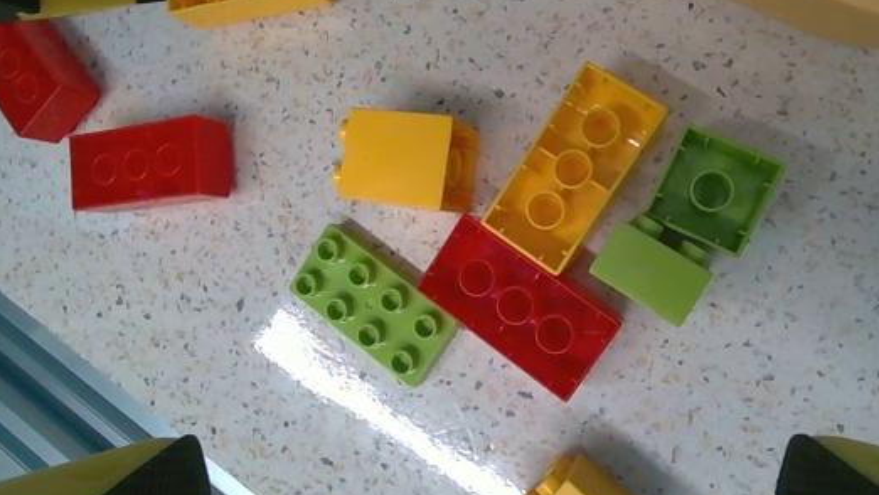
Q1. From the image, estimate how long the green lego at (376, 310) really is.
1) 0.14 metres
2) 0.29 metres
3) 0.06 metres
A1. 3

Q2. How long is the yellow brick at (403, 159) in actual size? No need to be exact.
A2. 0.05 metres

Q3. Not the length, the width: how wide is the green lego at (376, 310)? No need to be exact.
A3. 0.03 metres

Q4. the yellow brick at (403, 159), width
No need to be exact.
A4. 0.03 metres

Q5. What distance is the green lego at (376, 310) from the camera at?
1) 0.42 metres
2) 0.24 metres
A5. 2

